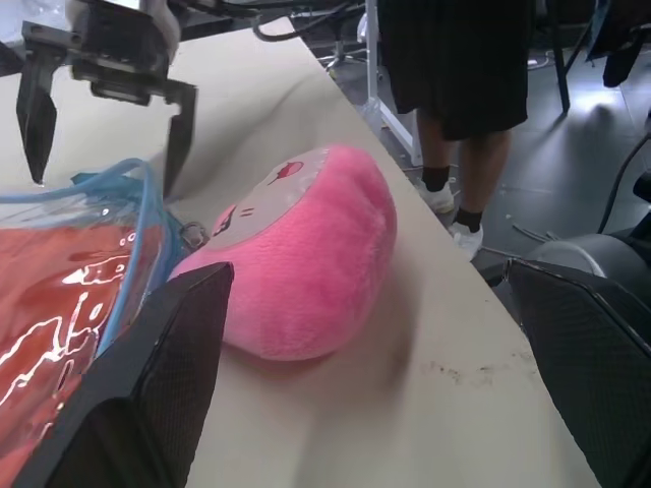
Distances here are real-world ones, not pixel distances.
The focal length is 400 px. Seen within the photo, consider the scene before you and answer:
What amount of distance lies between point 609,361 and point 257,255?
0.105 m

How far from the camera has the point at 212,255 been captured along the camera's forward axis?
15.2 cm

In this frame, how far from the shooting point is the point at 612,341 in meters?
0.066

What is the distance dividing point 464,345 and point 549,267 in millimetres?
88

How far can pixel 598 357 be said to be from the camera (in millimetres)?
69

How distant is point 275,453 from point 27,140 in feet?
0.819

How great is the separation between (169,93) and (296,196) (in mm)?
170

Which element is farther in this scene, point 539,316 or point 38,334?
point 38,334

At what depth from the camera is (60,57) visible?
0.241 meters

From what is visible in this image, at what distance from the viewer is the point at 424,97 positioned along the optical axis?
91.4cm

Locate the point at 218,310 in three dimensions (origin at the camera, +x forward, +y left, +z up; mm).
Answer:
(88, 23, -14)

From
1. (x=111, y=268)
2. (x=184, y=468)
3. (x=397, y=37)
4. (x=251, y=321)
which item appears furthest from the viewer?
(x=397, y=37)

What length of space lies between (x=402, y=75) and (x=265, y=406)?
35.33 inches

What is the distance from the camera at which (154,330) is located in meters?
0.065

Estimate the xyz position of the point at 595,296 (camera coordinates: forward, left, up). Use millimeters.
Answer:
(72, -49, -9)

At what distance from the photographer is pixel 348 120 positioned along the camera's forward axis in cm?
35.7

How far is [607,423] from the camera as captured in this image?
0.068m

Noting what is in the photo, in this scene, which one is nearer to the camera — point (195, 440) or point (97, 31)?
point (195, 440)

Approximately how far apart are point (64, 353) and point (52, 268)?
58mm

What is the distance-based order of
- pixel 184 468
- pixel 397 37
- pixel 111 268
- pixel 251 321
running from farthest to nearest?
pixel 397 37, pixel 111 268, pixel 251 321, pixel 184 468

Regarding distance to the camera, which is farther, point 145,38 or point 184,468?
point 145,38

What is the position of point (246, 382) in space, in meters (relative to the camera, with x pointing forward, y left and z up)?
(0.163, 0.032, -0.056)

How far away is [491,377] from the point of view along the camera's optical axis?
15.4 cm
